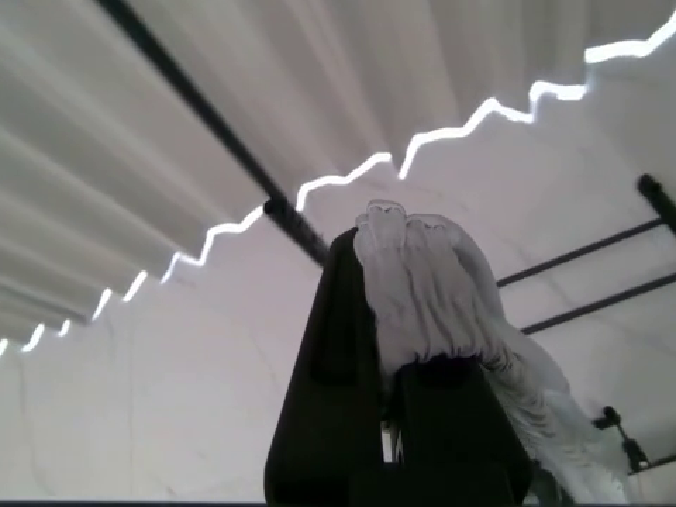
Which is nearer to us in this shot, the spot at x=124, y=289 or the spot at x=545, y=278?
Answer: The spot at x=545, y=278.
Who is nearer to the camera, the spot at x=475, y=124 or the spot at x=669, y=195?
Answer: The spot at x=669, y=195.
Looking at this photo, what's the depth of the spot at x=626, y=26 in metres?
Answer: 1.31 meters.
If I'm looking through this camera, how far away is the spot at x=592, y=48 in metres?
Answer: 1.35 meters.
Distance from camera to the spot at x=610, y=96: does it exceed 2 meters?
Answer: No.
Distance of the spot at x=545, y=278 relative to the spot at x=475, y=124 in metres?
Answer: 0.56 meters.
